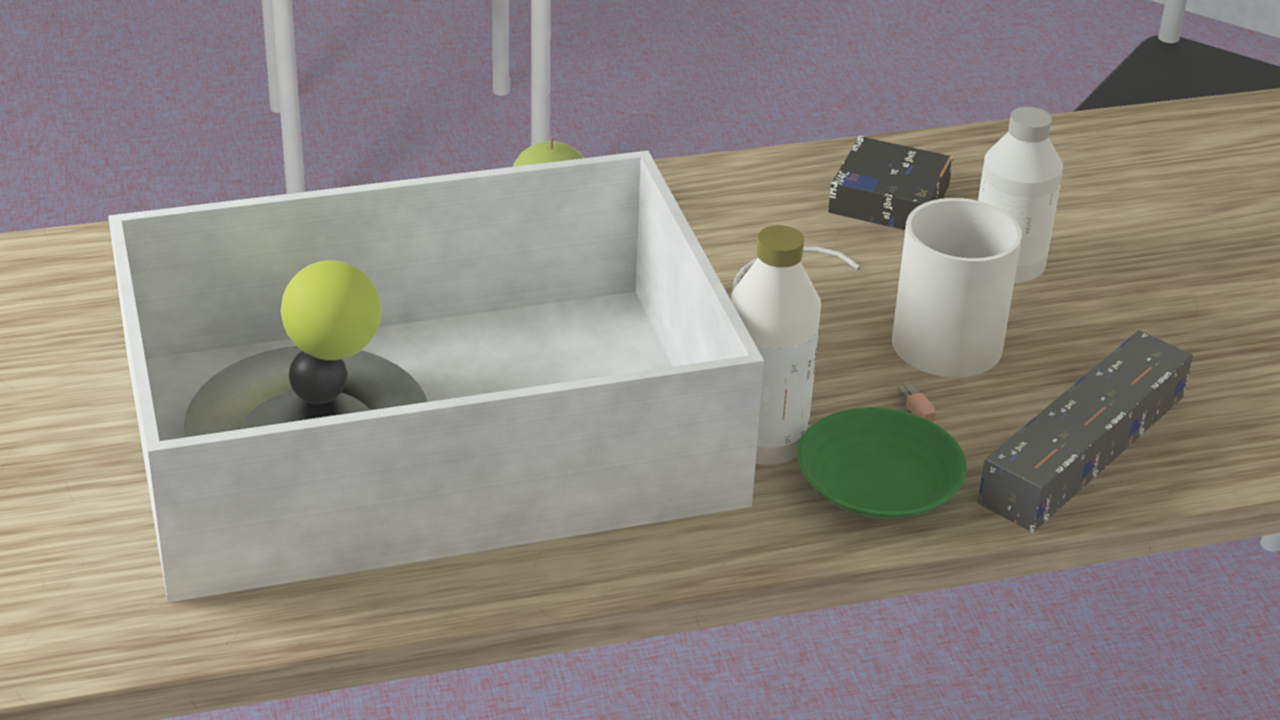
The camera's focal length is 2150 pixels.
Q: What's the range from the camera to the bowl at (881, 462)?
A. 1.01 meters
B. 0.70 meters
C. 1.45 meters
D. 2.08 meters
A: C.
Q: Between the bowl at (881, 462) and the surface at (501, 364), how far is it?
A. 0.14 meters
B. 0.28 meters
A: B.
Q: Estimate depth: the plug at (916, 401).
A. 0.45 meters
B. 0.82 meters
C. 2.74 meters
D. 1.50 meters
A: D.
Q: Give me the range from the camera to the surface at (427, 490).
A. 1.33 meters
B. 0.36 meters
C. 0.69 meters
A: A.
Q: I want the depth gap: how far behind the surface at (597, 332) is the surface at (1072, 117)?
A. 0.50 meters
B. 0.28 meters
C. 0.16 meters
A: B.
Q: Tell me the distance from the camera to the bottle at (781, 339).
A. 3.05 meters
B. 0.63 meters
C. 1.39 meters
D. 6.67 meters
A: C.
